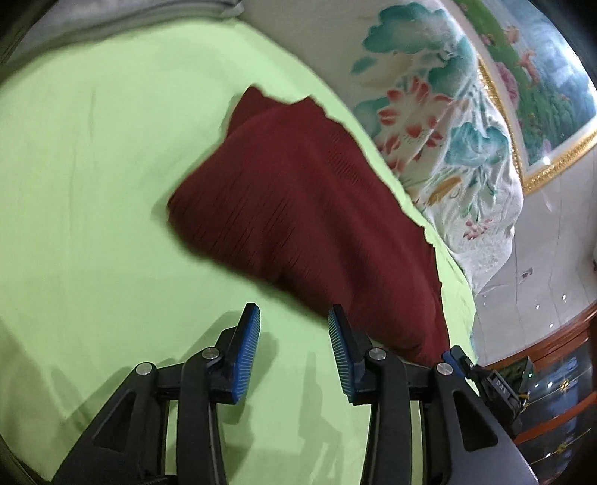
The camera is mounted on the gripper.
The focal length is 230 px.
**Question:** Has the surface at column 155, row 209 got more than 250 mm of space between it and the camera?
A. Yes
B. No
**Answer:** B. No

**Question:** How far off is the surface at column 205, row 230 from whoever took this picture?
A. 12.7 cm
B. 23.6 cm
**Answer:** A. 12.7 cm

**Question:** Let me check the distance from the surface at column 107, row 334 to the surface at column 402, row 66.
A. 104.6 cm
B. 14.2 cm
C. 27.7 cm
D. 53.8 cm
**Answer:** D. 53.8 cm

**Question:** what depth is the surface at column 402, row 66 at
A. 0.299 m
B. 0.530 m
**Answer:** A. 0.299 m

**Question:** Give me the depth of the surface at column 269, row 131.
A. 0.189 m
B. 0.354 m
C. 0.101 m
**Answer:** A. 0.189 m

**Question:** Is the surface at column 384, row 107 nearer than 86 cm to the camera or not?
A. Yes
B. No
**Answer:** A. Yes

